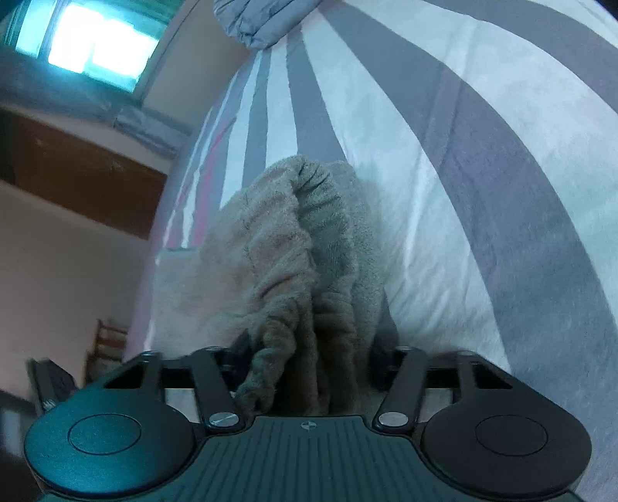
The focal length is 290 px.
The real-world distance between the chair at x=109, y=339 and the brown door at x=77, y=182 is approximately 1.34 metres.
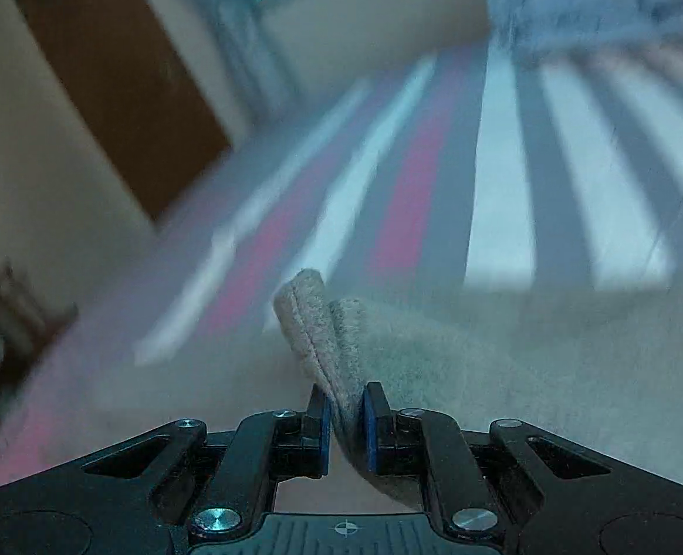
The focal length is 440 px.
The real-world distance between the brown door at x=112, y=58 and pixel x=188, y=173 is approximately 0.78 metres.
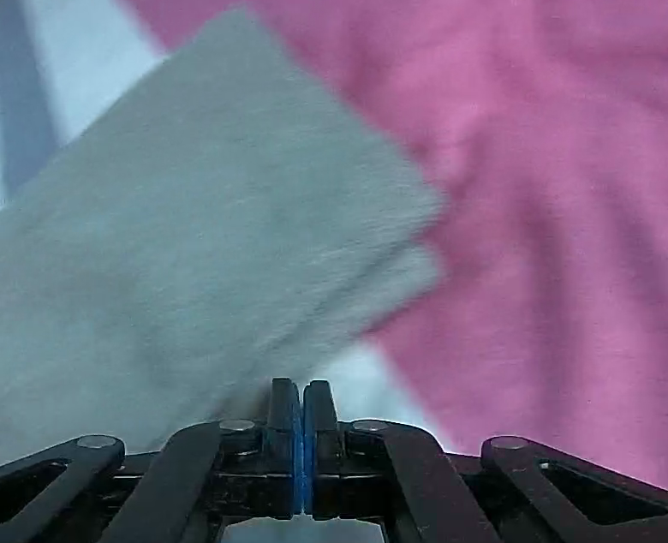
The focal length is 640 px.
The real-world distance between the bedsheet at x=643, y=128 and pixel x=294, y=459 is approximately 0.14 metres.
